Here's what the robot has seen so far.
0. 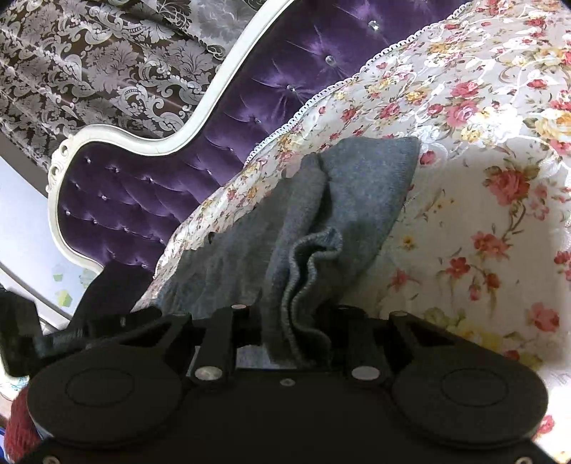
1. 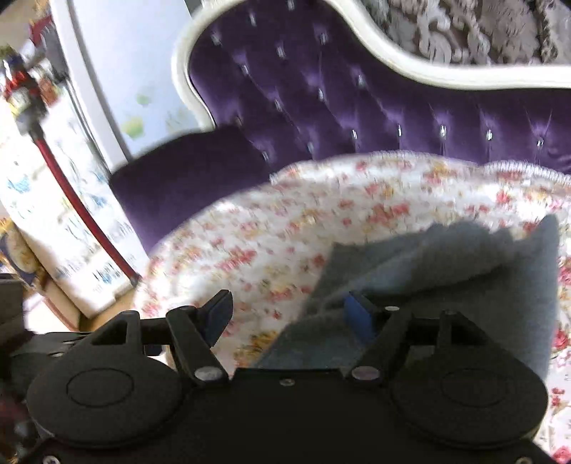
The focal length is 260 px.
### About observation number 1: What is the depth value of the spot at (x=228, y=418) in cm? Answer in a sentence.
Relative to the camera, the spot at (x=228, y=418) sits at a depth of 4.3 centimeters.

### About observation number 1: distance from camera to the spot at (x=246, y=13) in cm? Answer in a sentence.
From where the picture was taken, the spot at (x=246, y=13) is about 45.6 centimeters away.

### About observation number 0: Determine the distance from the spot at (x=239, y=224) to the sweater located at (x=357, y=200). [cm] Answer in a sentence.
The direct distance between the spot at (x=239, y=224) and the sweater located at (x=357, y=200) works out to 19.0 centimeters.

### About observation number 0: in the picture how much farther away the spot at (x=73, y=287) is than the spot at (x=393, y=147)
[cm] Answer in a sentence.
The camera's distance to the spot at (x=73, y=287) is greater than its distance to the spot at (x=393, y=147) by 58.8 centimeters.

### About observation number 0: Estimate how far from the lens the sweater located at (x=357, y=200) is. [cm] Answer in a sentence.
The sweater located at (x=357, y=200) has a depth from the camera of 14.9 centimeters.

